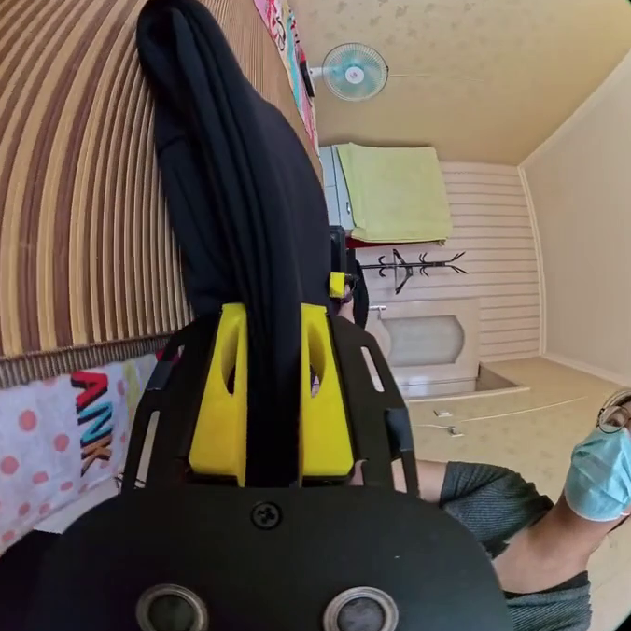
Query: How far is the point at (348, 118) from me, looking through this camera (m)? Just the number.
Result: 1.79
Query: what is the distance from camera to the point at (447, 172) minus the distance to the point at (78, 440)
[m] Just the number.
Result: 2.31
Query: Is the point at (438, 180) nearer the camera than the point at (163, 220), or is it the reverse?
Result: point at (163, 220)
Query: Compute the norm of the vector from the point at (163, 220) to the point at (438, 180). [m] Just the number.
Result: 2.72
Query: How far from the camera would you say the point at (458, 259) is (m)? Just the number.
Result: 2.49
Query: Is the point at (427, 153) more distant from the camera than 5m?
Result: no
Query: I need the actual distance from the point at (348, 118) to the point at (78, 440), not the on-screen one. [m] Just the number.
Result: 2.41
